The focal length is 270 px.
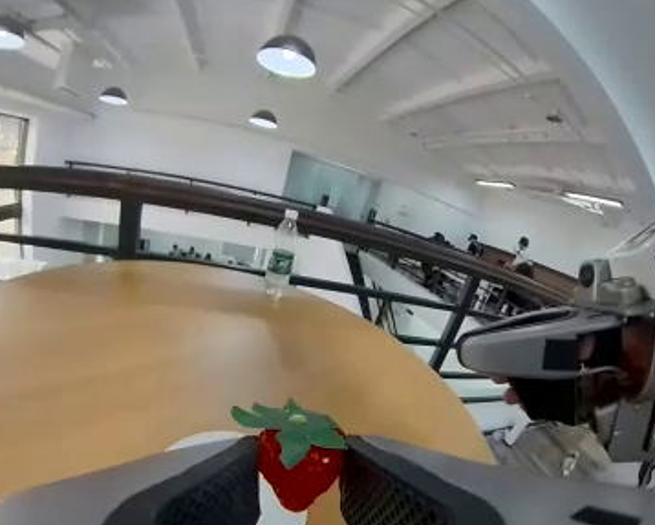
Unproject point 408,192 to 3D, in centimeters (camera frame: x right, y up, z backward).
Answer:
(213.9, 184.4, -721.6)

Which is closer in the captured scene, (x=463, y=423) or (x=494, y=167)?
(x=463, y=423)

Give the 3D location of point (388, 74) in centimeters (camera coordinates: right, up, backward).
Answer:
(118.5, 353.0, -475.5)

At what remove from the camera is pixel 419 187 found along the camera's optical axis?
283.02 inches

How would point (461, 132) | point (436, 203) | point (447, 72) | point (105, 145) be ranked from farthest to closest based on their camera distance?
point (436, 203) > point (461, 132) > point (105, 145) > point (447, 72)

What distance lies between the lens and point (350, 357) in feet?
1.716

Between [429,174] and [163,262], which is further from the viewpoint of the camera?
[429,174]

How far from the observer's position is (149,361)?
335 millimetres

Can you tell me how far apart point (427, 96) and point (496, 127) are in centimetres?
153.1

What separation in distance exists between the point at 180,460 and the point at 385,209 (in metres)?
7.395

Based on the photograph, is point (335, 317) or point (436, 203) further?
point (436, 203)

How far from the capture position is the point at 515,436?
151.5 cm

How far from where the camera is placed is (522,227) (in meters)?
6.461

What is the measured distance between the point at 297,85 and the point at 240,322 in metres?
6.477

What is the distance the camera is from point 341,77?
505.2 centimetres

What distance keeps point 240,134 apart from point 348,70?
254.8 cm

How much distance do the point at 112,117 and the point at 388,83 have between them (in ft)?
18.538

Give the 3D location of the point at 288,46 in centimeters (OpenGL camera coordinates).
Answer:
(-27.8, 178.5, -200.0)

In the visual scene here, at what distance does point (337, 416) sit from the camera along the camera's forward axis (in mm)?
351

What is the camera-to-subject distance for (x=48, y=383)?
22.0cm

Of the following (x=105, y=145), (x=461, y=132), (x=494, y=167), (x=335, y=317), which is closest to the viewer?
(x=335, y=317)

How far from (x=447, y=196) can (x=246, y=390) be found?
322.28 inches

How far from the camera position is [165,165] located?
17.362ft
